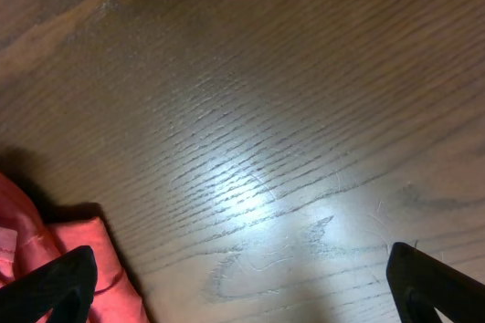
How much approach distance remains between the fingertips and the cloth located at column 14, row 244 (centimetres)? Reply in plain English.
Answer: In the pointing direction, the distance still to close between the jaws and the cloth located at column 14, row 244 is 8.1 cm.
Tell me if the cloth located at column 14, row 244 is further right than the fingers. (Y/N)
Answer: N
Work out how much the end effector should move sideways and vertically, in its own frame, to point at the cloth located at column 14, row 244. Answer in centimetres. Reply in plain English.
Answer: To center the cloth located at column 14, row 244 on the tool axis, the gripper moves 15.0 cm left and 6.0 cm down.
